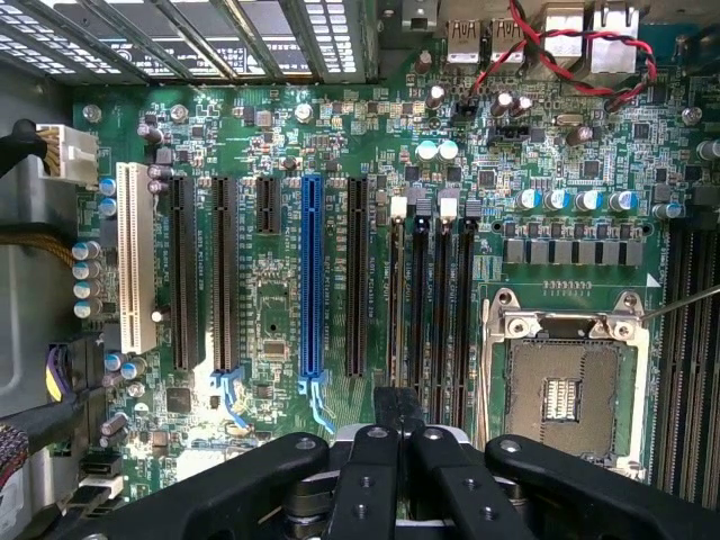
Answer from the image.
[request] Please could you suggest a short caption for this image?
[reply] Gripper above an open computer's motherboard
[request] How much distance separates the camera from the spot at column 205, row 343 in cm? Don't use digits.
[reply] twenty-one centimetres
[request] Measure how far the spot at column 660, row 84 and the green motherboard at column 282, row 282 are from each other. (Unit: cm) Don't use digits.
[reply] nineteen centimetres
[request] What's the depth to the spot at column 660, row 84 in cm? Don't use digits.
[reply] nineteen centimetres
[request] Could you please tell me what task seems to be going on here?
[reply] Computer assembly or repair
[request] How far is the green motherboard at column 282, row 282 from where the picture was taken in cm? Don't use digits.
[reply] twenty-one centimetres
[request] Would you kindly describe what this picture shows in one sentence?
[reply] A black gripper reaches over a green circuit board inside a metal computer case, with an exposed processor socket, memory slots, a row of expansion slots including a blue one, and cables around the edges.
